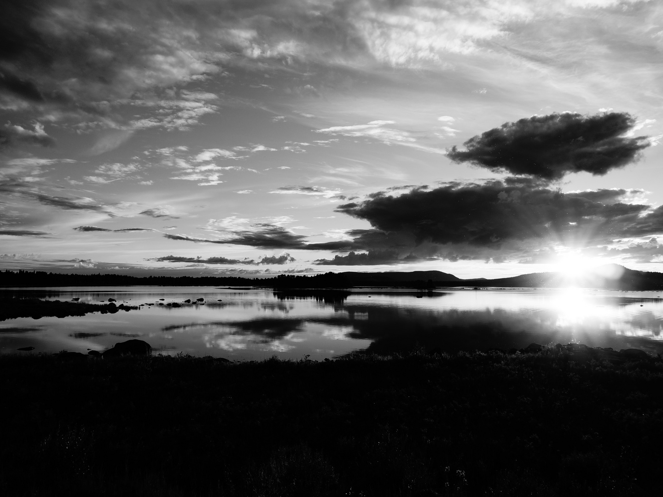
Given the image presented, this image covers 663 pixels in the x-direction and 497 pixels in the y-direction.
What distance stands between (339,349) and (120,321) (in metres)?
35.6

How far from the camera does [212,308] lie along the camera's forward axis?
74796 millimetres

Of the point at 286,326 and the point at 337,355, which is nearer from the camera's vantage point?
the point at 337,355

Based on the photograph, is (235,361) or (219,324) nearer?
(235,361)

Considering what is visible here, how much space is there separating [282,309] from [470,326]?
125 ft

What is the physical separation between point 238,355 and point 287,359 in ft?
14.4

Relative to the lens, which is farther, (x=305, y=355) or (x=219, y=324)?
(x=219, y=324)

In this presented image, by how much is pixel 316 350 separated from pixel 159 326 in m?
25.3

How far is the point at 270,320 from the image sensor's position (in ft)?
177

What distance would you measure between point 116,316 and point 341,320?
1346 inches

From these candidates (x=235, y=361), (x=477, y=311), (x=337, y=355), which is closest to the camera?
(x=235, y=361)

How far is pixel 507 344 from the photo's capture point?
34.3 m

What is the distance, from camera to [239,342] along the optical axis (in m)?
35.1

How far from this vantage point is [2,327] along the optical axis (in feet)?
143

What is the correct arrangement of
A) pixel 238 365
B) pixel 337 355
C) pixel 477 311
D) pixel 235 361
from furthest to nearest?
pixel 477 311, pixel 337 355, pixel 235 361, pixel 238 365

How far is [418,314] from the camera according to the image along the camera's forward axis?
206 ft

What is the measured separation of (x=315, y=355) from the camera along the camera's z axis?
1159 inches

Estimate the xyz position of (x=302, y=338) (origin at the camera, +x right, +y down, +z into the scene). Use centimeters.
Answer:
(-283, 889, 3781)

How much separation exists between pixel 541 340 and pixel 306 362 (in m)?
26.2

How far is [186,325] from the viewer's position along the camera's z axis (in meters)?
48.3

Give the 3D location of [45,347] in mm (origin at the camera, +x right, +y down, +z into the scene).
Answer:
(-23660, 8189, 32333)

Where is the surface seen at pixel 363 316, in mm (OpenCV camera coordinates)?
(4907, 10651, 60060)

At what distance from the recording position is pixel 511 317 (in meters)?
57.8
